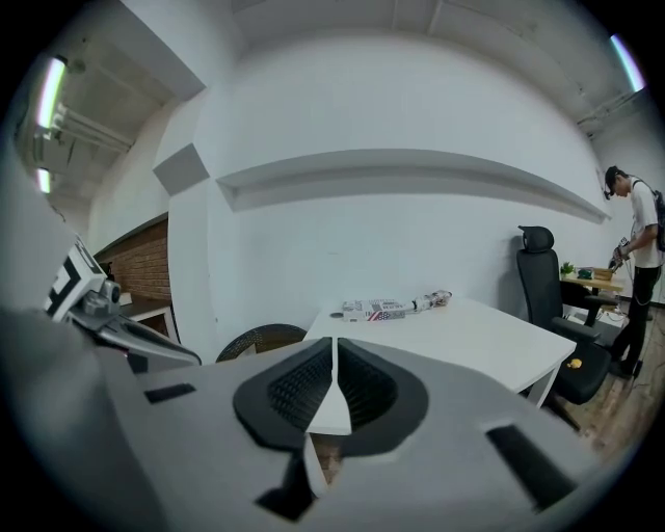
| est. distance the surface at (444, 345) to the surface at (349, 162) (cm) | 84.0 |
| distance from the surface at (264, 147) to the surface at (442, 188) (cm) | 94.5 |
| farther from lens, the surface at (437, 219) or the surface at (264, 147) | surface at (437, 219) |
| the surface at (437, 219) / the surface at (475, 242) distance (cm) | 27.1 |
| lens-to-surface at (444, 345) distance (cm) | 36.9 |
| the surface at (442, 188) range from camera (cm) | 70.9 |
